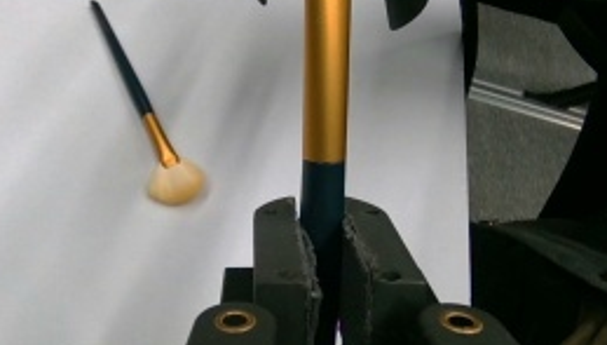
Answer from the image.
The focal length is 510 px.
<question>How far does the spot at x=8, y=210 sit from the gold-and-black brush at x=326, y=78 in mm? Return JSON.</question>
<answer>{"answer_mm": 182}</answer>
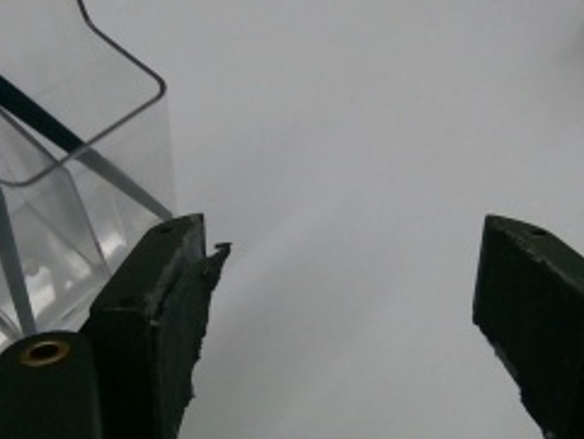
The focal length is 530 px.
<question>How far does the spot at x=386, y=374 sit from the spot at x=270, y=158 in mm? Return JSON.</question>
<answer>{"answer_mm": 120}</answer>
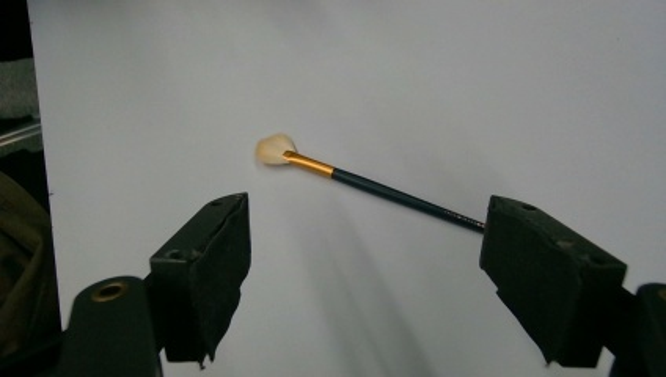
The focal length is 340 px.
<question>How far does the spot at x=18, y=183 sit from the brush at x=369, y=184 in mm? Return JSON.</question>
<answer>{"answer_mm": 361}</answer>
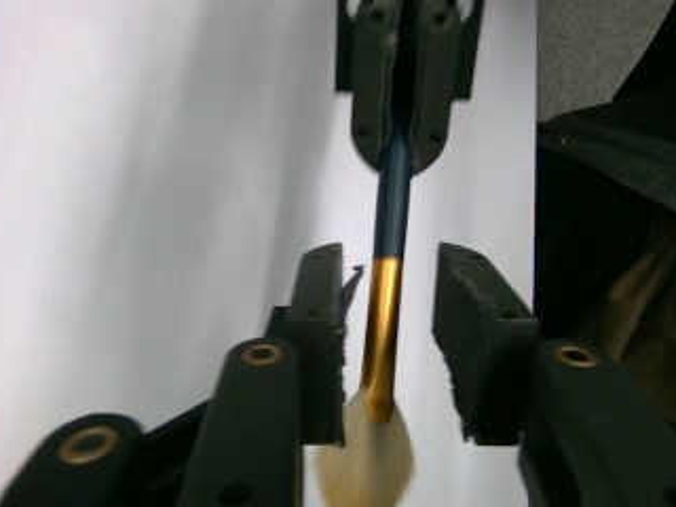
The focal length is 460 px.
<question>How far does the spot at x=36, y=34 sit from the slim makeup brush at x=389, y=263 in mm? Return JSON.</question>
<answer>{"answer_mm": 231}</answer>
